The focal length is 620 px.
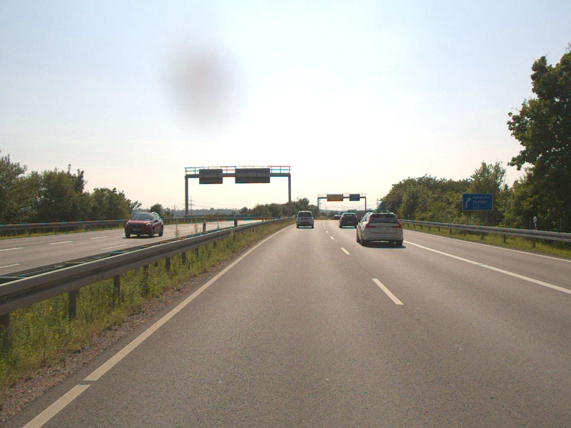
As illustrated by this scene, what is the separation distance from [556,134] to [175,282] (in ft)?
66.8

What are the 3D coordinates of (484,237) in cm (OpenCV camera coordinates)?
(1104, 122, 3422)

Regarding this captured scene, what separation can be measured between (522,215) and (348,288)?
2602 cm

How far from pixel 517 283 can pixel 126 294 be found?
26.6 feet

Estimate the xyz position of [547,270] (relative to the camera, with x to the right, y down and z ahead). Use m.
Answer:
(7.01, 1.43, 16.44)

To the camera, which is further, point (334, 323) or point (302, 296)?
point (302, 296)

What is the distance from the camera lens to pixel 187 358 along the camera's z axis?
649 centimetres

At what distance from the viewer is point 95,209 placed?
65212 millimetres

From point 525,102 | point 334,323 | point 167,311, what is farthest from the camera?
point 525,102

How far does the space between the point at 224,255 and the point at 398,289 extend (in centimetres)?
853

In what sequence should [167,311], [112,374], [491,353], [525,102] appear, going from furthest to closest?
[525,102]
[167,311]
[491,353]
[112,374]

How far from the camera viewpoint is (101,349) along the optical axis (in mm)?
6973

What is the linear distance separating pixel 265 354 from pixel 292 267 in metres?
10.1

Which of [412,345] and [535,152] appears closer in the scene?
[412,345]

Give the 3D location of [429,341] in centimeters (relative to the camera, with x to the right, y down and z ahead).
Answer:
(171, 144, 734)

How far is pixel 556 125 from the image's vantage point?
87.9 feet

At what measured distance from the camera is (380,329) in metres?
8.07

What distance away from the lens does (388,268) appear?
53.7ft

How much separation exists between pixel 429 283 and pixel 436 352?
661 centimetres

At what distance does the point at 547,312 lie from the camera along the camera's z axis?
944cm

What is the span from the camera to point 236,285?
42.0 ft

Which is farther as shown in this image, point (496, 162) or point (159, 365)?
point (496, 162)

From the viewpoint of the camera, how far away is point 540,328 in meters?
8.11
